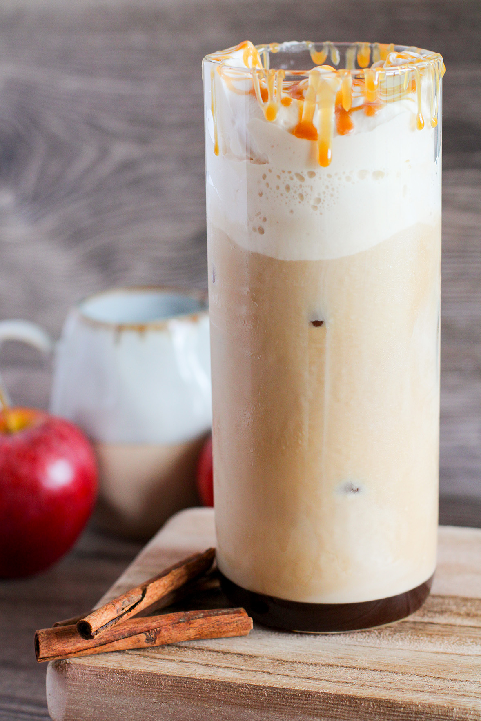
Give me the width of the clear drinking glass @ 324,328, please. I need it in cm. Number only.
5.9
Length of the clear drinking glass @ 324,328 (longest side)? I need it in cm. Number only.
15.5
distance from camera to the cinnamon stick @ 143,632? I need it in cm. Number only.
31.0
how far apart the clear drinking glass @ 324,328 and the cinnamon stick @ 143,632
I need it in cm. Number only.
9.8
